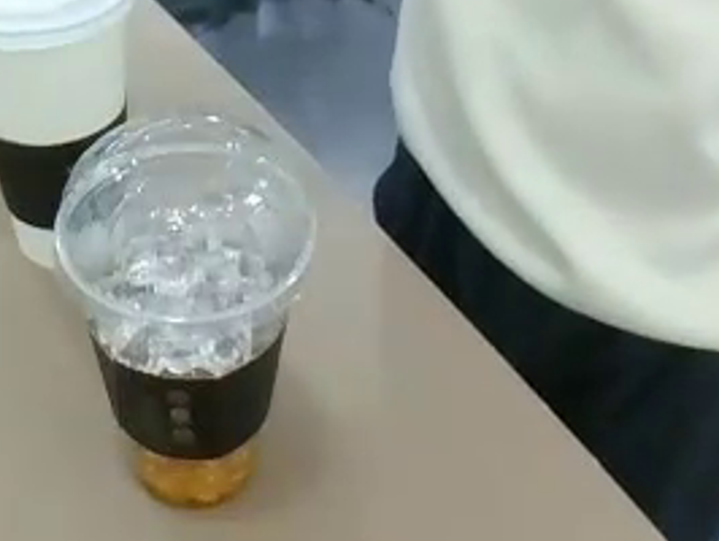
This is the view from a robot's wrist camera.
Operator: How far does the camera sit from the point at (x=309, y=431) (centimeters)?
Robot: Maybe 45.7 cm.
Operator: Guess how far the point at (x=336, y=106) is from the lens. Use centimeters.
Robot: Close to 213.0 cm.
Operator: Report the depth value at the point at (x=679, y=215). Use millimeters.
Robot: I'd estimate 476 mm.
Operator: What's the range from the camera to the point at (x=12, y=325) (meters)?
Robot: Around 0.479 m.
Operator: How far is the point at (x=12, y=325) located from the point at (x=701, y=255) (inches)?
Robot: 14.0 in
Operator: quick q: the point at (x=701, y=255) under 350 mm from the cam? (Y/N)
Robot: N
